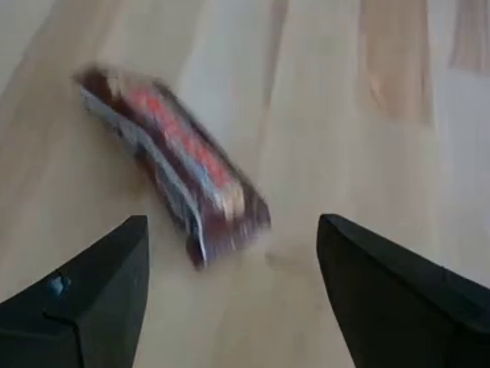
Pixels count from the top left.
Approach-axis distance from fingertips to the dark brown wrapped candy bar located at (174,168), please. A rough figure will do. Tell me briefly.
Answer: The dark brown wrapped candy bar located at (174,168): 58 mm.
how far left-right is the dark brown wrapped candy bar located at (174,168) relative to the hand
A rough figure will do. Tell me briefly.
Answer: Should be 22 mm left.
